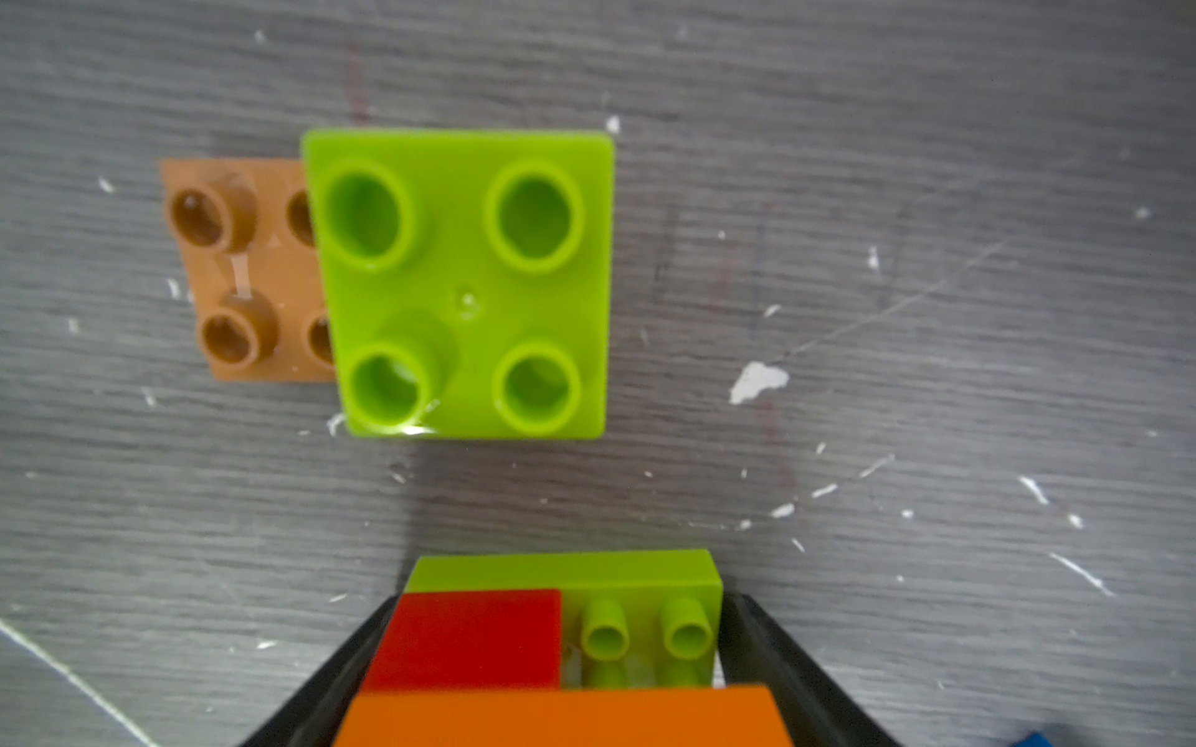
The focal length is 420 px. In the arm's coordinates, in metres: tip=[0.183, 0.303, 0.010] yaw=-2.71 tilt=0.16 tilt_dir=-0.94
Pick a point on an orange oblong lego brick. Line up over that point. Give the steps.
Orange oblong lego brick: at (238, 221)
Going straight down, the gripper lands at: (585, 614)
Offset right in the picture ≈ -0.049 m
Offset up in the picture ≈ 0.078 m
Picture right, in the arm's axes = (cos(yaw), sin(yaw)) = (cos(-2.71), sin(-2.71)) = (-0.908, -0.418)
Picture up, in the arm's axes = (-sin(yaw), cos(yaw)) = (0.418, -0.908)
Move = offset right × picture right + offset up × picture up = -0.049 × (-0.908, -0.418) + 0.078 × (0.418, -0.908) = (0.077, -0.050) m
New position = tip + move = (0.183, 0.303) + (0.077, -0.050) = (0.260, 0.253) m
Length of the move = √(0.077² + (-0.050)²) = 0.092 m
Lined up before the move (within 0.02 m)? 0.092 ≥ 0.02, so no
